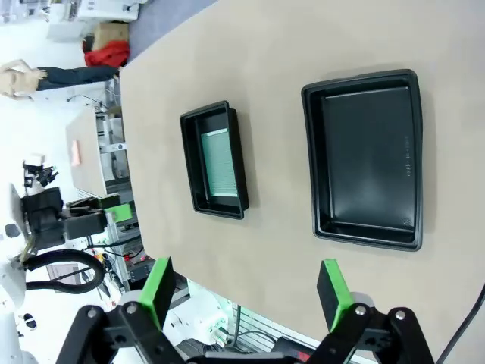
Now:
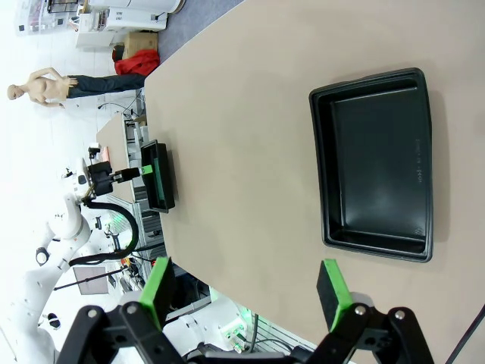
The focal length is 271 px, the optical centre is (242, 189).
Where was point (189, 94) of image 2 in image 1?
[168, 86]
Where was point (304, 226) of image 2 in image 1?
[291, 218]
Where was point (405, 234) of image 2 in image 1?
[393, 225]
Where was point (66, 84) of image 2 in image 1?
[35, 76]
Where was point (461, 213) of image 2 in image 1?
[448, 205]
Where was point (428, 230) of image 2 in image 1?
[418, 221]
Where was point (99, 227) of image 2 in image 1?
hidden
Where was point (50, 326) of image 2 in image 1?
[27, 327]
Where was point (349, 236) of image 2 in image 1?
[339, 227]
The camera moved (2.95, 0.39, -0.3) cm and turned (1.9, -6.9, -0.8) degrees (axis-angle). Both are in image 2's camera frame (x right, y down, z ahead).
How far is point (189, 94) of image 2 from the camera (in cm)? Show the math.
In image 1: (168, 86)
Lens distortion: too large to triangulate
Depth ~ 57.4 cm
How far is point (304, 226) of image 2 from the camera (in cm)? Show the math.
In image 1: (291, 218)
Lens distortion: small
Corrected for the turn = (291, 218) rotated by (-1.9, 6.9, 0.8) degrees = (325, 229)
Disparity in x = 325 - 304 = 21 px
Pixels from centre = 325 - 242 = 83 px
Depth = (focal length * move right - pixels from centre * move ahead) / disparity = (271 * 2.95 - 83 * (-0.3)) / 21 = (799.45 - (-24.9)) / 21 = 824.35 / 21 = 39.3 cm
